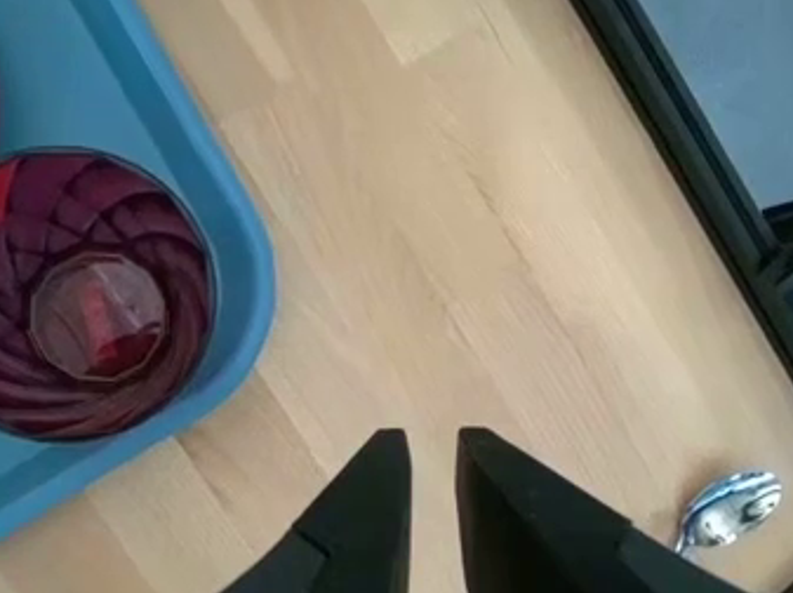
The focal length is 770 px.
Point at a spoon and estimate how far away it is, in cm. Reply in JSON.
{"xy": [732, 507], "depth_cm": 39.6}
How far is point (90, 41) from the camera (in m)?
0.340
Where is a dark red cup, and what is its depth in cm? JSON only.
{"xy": [62, 300], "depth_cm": 32.9}
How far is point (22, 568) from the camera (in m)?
0.328
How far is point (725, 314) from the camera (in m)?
0.408
